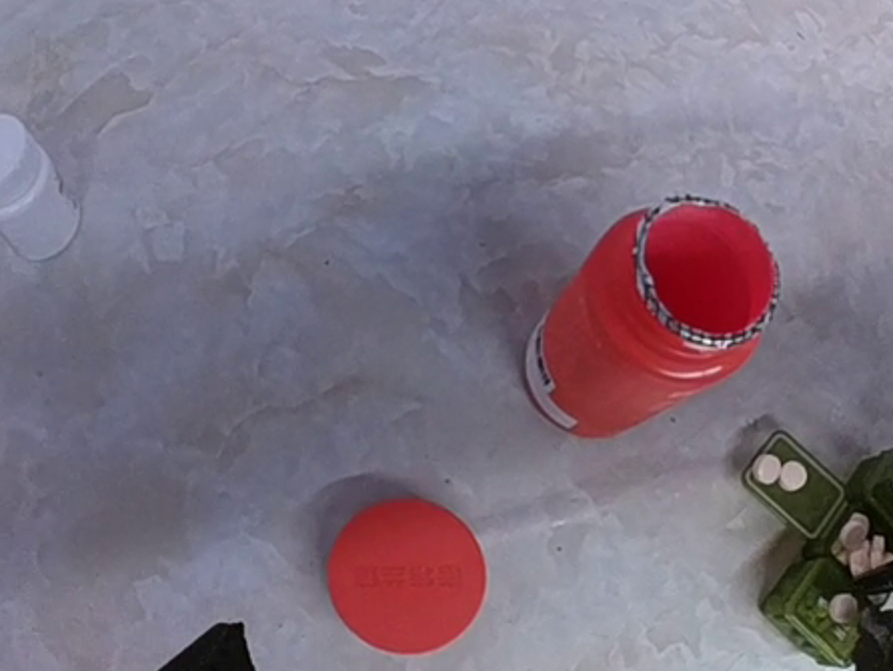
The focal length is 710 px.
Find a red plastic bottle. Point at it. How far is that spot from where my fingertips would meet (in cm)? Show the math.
Where the fingertips would meet: pixel (555, 665), depth ≈ 9.4 cm
Red plastic bottle: pixel (661, 315), depth ≈ 16.8 cm
Ahead = object depth − fingertip depth = 16.8 − 9.4 = 7.4 cm
Right of the fingertips ≈ 2.6 cm
Down from the fingertips ≈ -5.1 cm
Straight-line distance = √(ahead² + right² + down²) = √(7.4² + 2.6² + (-5.1)²) = 9.4 cm
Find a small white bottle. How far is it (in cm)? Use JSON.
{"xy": [5, 169], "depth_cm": 18.0}
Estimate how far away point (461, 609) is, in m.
0.212
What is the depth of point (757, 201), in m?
0.320
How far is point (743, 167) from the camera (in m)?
0.325
